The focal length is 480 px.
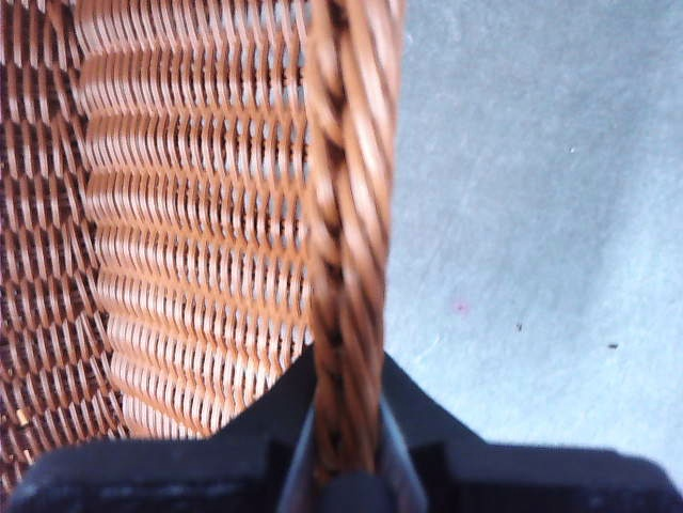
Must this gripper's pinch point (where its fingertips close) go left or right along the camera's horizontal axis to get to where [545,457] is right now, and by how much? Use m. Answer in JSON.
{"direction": "right", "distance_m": 0.023}

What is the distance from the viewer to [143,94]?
0.688ft

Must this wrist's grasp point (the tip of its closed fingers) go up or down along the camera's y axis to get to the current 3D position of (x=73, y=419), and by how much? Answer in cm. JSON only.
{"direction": "down", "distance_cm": 5.6}

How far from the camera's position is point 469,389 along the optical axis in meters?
0.317

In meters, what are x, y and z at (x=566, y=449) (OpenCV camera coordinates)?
(0.026, 0.024, 0.059)

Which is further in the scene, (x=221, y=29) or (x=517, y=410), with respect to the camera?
(x=517, y=410)

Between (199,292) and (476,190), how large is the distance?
186mm

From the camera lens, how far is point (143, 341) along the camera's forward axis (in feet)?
0.754

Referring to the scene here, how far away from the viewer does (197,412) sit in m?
0.210

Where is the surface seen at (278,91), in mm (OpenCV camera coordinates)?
(-25, -58, 170)

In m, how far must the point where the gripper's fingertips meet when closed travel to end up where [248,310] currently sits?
0.070

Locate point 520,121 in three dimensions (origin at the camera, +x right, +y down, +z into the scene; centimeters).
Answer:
(10.5, -8.3, 29.8)

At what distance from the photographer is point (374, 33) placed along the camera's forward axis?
0.263 ft

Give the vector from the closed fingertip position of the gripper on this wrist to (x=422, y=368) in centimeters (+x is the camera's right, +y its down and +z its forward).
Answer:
(4.9, 5.0, 19.1)

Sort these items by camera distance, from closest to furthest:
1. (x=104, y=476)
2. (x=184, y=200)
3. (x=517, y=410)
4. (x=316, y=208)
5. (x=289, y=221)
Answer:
(x=104, y=476) < (x=316, y=208) < (x=289, y=221) < (x=184, y=200) < (x=517, y=410)

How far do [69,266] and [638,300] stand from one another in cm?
31.5

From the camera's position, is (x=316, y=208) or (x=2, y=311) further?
(x=2, y=311)

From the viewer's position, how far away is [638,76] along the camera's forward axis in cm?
28.0

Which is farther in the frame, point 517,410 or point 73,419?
point 517,410

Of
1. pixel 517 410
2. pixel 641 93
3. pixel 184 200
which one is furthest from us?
pixel 517 410

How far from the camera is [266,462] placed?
0.055 m

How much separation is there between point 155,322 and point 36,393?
0.229 ft

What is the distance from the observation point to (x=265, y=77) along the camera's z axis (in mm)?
173

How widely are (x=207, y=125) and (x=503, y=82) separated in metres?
0.194

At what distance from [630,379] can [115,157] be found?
0.310 m

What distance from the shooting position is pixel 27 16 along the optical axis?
0.220 meters

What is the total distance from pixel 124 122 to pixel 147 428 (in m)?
0.145
